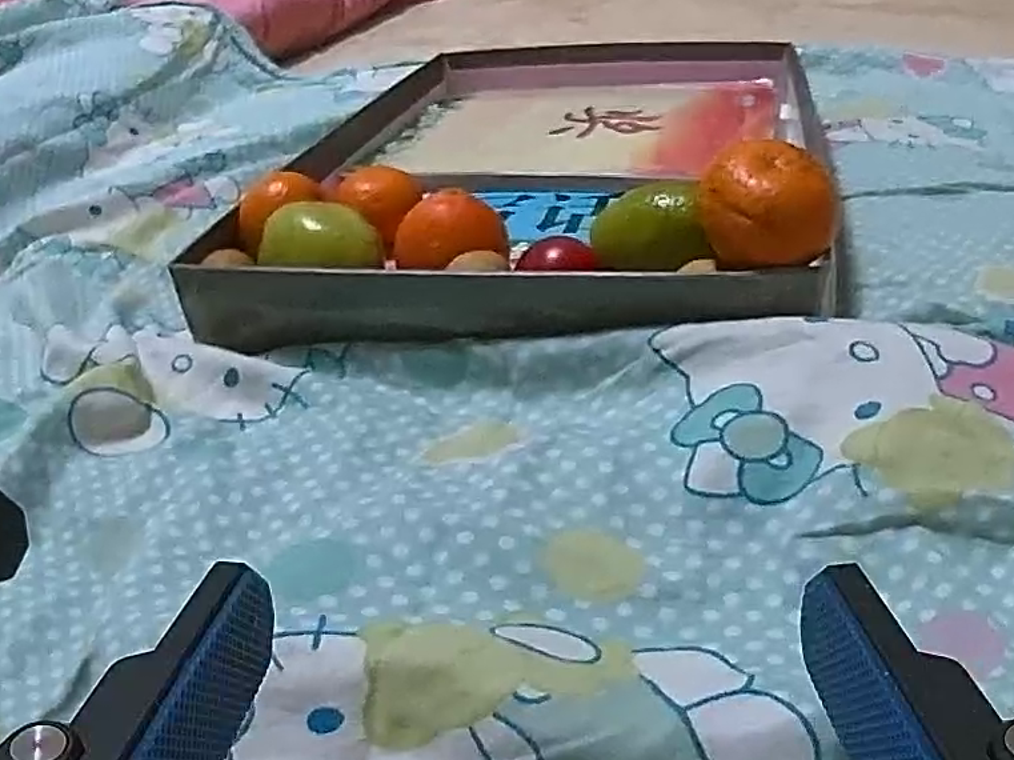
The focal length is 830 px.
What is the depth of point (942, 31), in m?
0.63
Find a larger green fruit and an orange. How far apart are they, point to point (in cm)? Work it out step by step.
Larger green fruit: pixel (311, 234), depth: about 27.0 cm
Orange: pixel (770, 210), depth: about 21.3 cm
Offset in the image plane: about 14.0 cm
Depth offset = 27.0 - 21.3 = 5.7 cm
Distance = sqrt(offset in the image plane^2 + depth offset^2) = sqrt(14.0^2 + 5.7^2) = 15.1 cm
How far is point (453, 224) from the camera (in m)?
0.27
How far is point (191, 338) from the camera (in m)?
0.29
